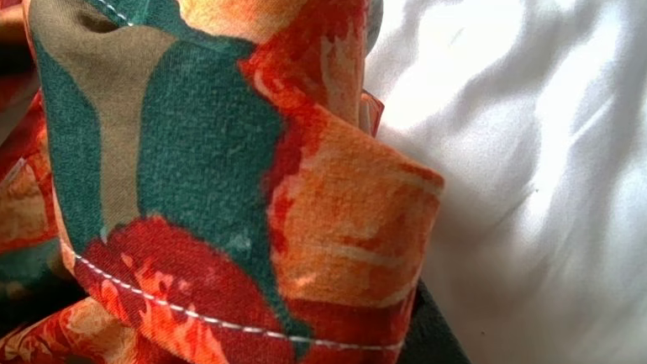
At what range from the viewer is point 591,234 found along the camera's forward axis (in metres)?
0.185

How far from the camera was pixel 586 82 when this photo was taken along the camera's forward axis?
0.648 ft

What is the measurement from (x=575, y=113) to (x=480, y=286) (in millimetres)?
68

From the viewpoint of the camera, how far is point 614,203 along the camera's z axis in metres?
0.186

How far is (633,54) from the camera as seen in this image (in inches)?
7.70

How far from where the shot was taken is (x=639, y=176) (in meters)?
0.187

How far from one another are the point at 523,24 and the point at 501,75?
0.021 meters

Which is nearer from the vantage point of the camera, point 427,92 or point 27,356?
point 27,356

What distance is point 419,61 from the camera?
0.214m

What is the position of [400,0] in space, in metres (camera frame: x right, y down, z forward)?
(0.030, -0.073, 0.222)

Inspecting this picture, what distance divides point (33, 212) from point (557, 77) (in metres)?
0.200

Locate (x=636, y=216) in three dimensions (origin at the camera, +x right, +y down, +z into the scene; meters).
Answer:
(0.098, 0.011, 0.184)

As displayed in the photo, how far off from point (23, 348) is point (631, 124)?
20.9 centimetres

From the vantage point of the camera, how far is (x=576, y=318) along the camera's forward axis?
7.08 inches

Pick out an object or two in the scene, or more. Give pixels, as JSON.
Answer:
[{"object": "shirt", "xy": [185, 123]}]

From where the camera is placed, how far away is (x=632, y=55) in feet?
0.642

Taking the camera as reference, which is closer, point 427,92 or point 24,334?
point 24,334
